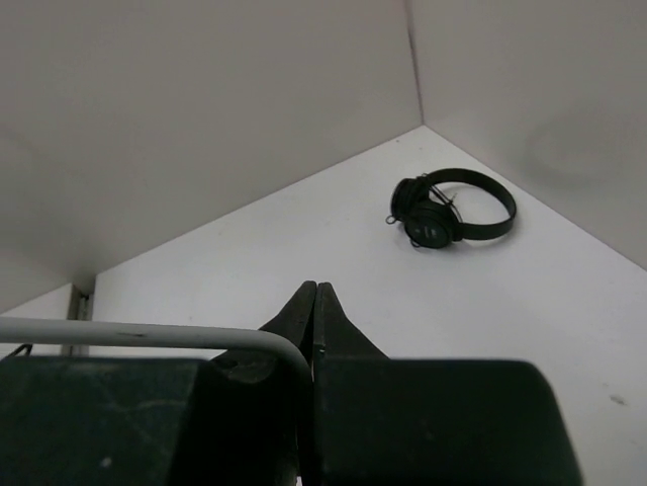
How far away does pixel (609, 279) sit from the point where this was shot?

456 millimetres.

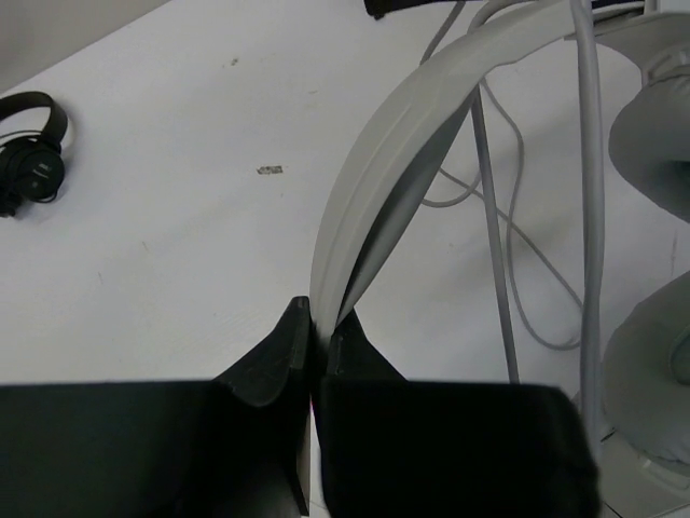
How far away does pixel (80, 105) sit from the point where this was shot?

561 millimetres.

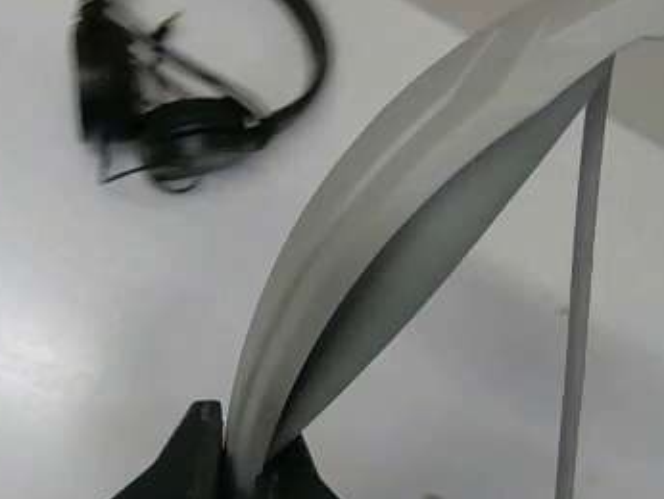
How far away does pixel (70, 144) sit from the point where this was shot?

466 millimetres.

